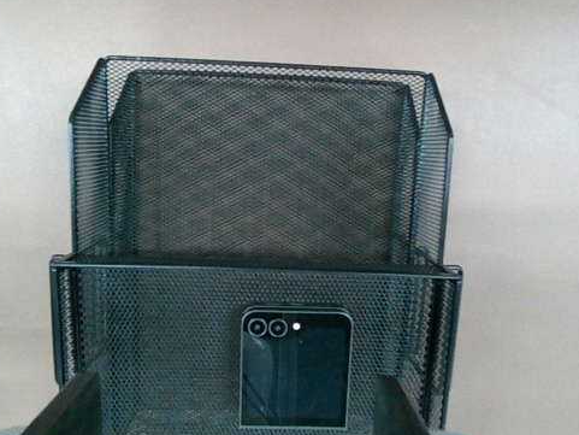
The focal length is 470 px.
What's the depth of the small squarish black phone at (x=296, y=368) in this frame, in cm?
30.2 cm
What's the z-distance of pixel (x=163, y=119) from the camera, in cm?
40.5 cm
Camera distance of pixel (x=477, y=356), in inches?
18.0 in
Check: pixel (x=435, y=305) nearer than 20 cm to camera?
no
